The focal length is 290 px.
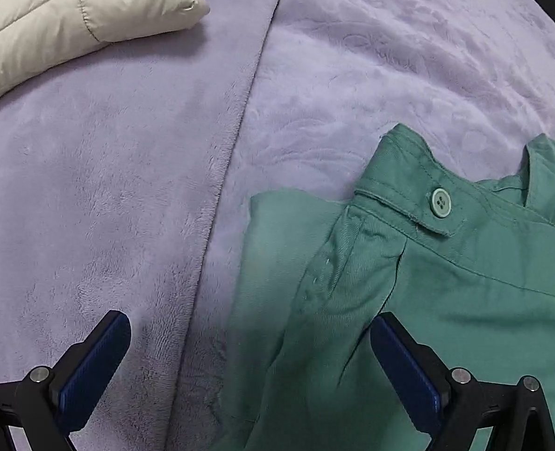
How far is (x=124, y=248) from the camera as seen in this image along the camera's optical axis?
0.122 metres

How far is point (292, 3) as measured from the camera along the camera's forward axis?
0.192 meters

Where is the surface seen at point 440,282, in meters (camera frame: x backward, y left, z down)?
(-0.124, -0.081, 0.028)

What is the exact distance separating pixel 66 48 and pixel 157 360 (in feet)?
0.596

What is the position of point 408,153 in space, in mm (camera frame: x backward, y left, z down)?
(-130, -66, -36)

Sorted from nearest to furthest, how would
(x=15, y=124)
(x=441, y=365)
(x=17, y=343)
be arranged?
(x=441, y=365) < (x=17, y=343) < (x=15, y=124)

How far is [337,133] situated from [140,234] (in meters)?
0.122

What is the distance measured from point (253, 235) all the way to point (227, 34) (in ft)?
0.469

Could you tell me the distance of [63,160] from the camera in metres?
0.120

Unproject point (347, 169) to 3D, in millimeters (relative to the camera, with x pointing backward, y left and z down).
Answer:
(-157, -40, -31)

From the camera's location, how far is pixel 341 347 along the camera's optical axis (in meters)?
0.111

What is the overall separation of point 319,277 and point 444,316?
69 mm

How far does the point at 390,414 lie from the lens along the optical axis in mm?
105

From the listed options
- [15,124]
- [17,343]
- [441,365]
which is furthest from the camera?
[15,124]

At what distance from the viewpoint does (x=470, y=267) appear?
127 mm

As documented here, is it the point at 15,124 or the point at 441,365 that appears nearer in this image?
the point at 441,365

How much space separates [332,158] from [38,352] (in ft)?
0.632

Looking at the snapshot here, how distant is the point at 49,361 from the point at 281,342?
0.386 ft

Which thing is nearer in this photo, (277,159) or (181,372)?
(181,372)

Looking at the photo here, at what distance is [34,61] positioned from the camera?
106 millimetres

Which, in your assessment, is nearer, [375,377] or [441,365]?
[441,365]

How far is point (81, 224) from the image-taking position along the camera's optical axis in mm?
118

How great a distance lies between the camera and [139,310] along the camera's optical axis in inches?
4.67
